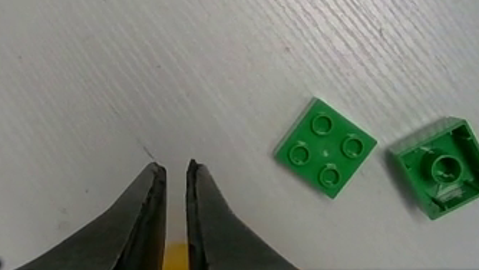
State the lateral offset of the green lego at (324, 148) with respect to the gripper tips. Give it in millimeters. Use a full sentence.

Taken left-right from the claw, the green lego at (324, 148) is located 59 millimeters to the right.

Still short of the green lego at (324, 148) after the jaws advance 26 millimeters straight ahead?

yes

